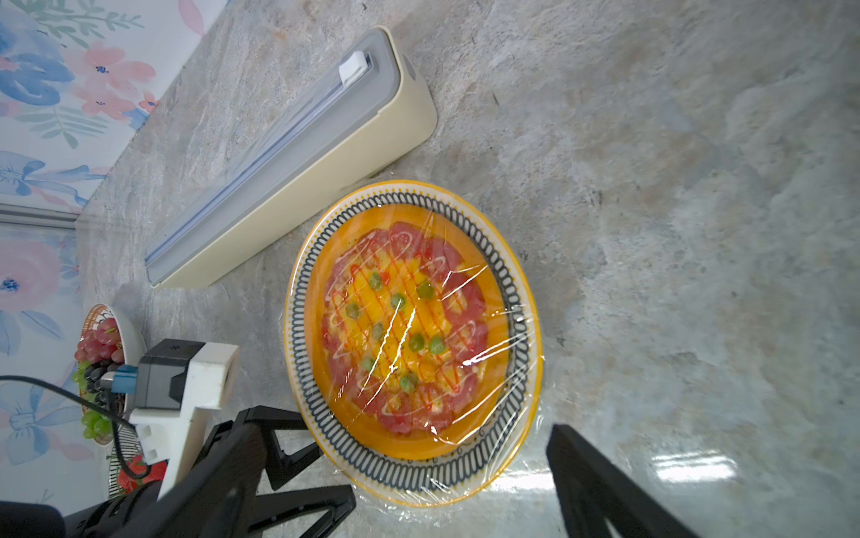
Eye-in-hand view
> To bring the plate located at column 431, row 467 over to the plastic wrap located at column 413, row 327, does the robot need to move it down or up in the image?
Up.
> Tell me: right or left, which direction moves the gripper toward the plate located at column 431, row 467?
Right.
